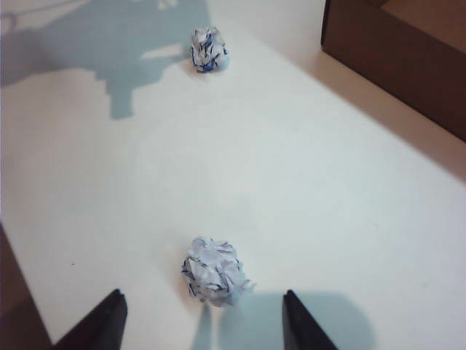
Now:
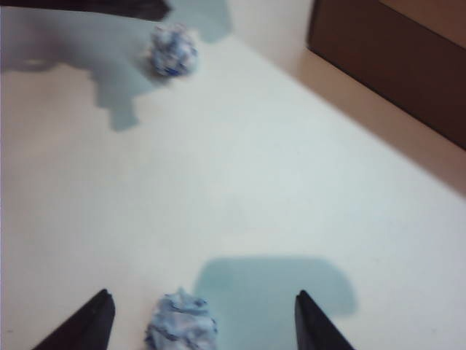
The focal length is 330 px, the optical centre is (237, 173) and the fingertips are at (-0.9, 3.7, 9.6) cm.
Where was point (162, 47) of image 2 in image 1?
[198, 46]
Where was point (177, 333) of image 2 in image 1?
[207, 263]
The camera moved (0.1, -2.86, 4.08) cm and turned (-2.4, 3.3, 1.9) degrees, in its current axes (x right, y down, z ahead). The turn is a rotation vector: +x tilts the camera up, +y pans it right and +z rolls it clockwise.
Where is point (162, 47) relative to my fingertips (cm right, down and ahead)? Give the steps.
Same point in image 1: (198, 46)
Lens distortion: small, but the shift is too small to rely on once the turn is undone
Estimated depth ≈ 23.5 cm
Right of the camera = (x - centre x) * depth / focal length = (162 - 237) * 23.5 / 330 = -5.3 cm
Down from the camera = (y - centre y) * depth / focal length = (47 - 173) * 23.5 / 330 = -9.0 cm
Offset = (right, down, depth) - fingertips = (-5.3, -9.0, 23.5) - (-0.9, 3.7, 9.6) = (-4.4, -12.7, 13.9) cm
If I closed now, would that point be between the fingertips? no
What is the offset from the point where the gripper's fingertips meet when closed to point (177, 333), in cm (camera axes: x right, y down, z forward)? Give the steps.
Same point in image 1: (207, 263)
Lens distortion: small
With the camera's turn undone = (207, 263) rotated by (2.4, -3.3, -1.9) degrees = (191, 250)
Parallax in y = 250 - 333 = -83 px
Pixels from centre = 250 - 173 = 77 px
Depth = (focal length * move down - pixels from centre * move ahead) / parallax = (330 * (-2.86) - 77 * 4.08) / (-83) = (-943.8 - 314.16) / (-83) = -1257.96 / (-83) = 15.2 cm
Right of the camera = (x - centre x) * depth / focal length = (177 - 237) * 15.2 / 330 = -2.8 cm
Down from the camera = (y - centre y) * depth / focal length = (333 - 173) * 15.2 / 330 = 7.4 cm
Offset = (right, down, depth) - fingertips = (-2.8, 7.4, 15.2) - (-0.9, 3.7, 9.6) = (-1.9, 3.7, 5.6) cm
If I closed now, would that point be between the fingertips? no
